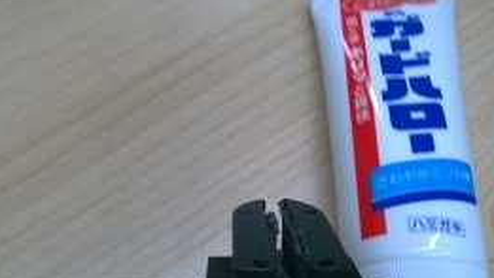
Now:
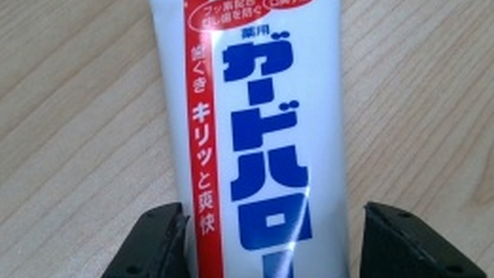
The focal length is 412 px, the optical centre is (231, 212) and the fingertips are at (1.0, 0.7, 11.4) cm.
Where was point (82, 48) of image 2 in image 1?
[252, 28]
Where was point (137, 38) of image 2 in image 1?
[293, 26]
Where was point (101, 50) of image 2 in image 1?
[266, 30]
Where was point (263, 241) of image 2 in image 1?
[410, 126]
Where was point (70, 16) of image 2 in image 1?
[245, 8]
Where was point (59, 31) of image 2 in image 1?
[236, 15]
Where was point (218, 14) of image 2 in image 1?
[365, 3]
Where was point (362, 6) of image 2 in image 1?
[467, 20]
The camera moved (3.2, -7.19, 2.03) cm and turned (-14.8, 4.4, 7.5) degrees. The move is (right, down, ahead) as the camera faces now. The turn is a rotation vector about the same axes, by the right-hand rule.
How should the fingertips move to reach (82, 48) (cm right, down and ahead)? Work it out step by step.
Same point in image 1: (252, 28)
Lens distortion: small
With the camera's turn undone = (252, 28) rotated by (14.8, -4.4, -7.5) degrees = (185, -119)
Parallax in y = -119 - 48 = -167 px
Pixels from centre = -119 - 212 = -331 px
Depth = (focal length * move down - pixels from centre * move ahead) / parallax = (412 * (-7.19) - (-331) * 2.03) / (-167) = (-2962.28 - (-671.93)) / (-167) = -2290.35 / (-167) = 13.7 cm
Right of the camera = (x - centre x) * depth / focal length = (82 - 231) * 13.7 / 412 = -5.0 cm
Down from the camera = (y - centre y) * depth / focal length = (48 - 212) * 13.7 / 412 = -5.5 cm
Offset = (right, down, depth) - fingertips = (-5.0, -5.5, 13.7) - (1.0, 0.7, 11.4) = (-6.0, -6.2, 2.3) cm
Between the fingers? no
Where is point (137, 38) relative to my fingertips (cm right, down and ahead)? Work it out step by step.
Same point in image 1: (293, 26)
Lens distortion: small
With the camera's turn undone = (293, 26) rotated by (14.8, -4.4, -7.5) degrees = (232, -126)
Parallax in y = -126 - 38 = -164 px
Pixels from centre = -126 - 212 = -338 px
Depth = (focal length * move down - pixels from centre * move ahead) / parallax = (412 * (-7.19) - (-338) * 2.03) / (-164) = (-2962.28 - (-686.14)) / (-164) = -2276.14 / (-164) = 13.9 cm
Right of the camera = (x - centre x) * depth / focal length = (137 - 231) * 13.9 / 412 = -3.2 cm
Down from the camera = (y - centre y) * depth / focal length = (38 - 212) * 13.9 / 412 = -5.9 cm
Offset = (right, down, depth) - fingertips = (-3.2, -5.9, 13.9) - (1.0, 0.7, 11.4) = (-4.2, -6.6, 2.5) cm
Between the fingers? no
